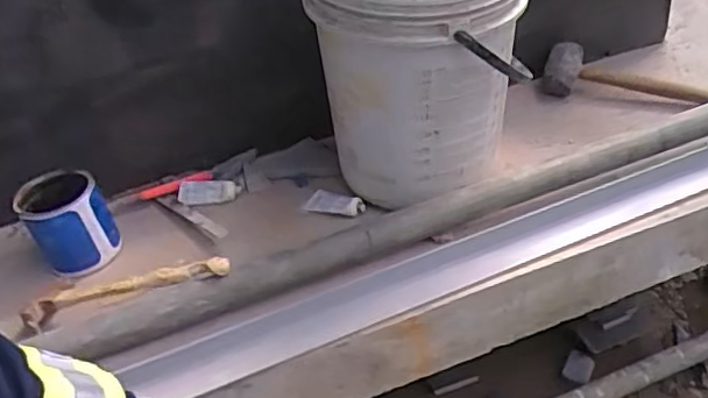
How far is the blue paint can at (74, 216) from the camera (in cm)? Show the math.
Edges: (43, 174), (99, 269)
Physical span: about 16.4 cm
Apparent span = sqrt((99 - 43)^2 + (269 - 174)^2) = 110 px
Focal length: about 660 px
Depth = focal length * physical span / apparent span = 660 * 16.4 / 110 = 98.4 cm
